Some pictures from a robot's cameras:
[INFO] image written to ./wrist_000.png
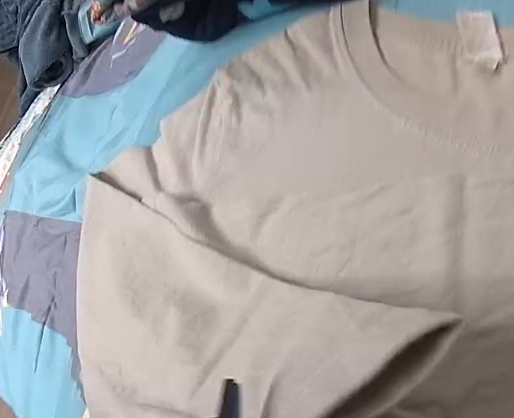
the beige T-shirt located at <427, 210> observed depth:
19.7 centimeters
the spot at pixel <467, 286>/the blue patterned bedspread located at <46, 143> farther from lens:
the blue patterned bedspread located at <46, 143>
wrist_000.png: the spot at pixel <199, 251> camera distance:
25.1 centimeters
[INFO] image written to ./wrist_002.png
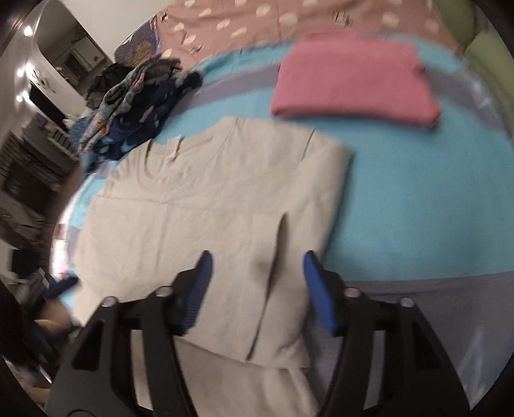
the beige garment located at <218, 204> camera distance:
19.1 centimeters
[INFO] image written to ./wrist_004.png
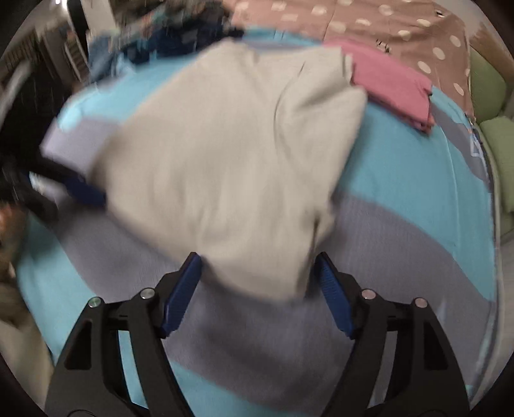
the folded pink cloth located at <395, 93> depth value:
18.6 centimeters
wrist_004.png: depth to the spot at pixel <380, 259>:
11.8 centimeters
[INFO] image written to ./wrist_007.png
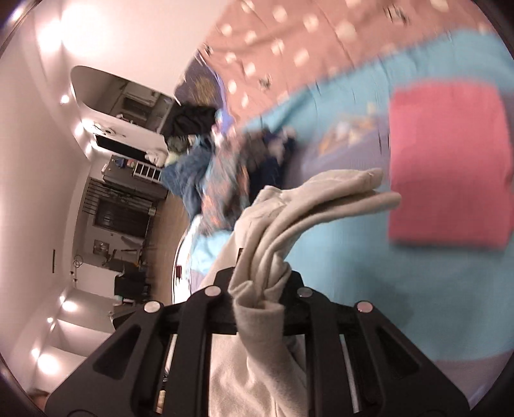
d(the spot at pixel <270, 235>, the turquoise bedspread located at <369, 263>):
22.5 centimeters
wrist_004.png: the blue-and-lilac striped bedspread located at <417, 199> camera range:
14.1 centimeters
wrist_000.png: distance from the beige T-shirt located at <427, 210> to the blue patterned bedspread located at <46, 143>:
71.3 centimeters
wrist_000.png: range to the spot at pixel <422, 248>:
19.2 centimeters
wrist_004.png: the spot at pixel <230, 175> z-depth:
13.8 centimeters
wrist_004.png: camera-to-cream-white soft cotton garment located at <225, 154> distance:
14.7 centimeters
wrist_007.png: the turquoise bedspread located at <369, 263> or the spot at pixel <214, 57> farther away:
the spot at pixel <214, 57>
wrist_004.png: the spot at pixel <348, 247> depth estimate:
12.3 centimeters
